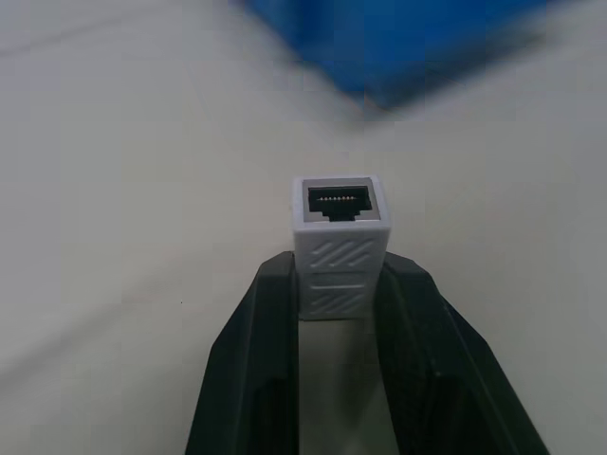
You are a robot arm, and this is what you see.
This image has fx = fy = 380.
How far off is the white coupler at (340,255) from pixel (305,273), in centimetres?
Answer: 0.9 centimetres.
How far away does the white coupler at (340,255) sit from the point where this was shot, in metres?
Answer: 0.082 metres.
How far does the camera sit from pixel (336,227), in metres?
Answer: 0.077 metres.
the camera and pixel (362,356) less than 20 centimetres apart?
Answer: Yep.
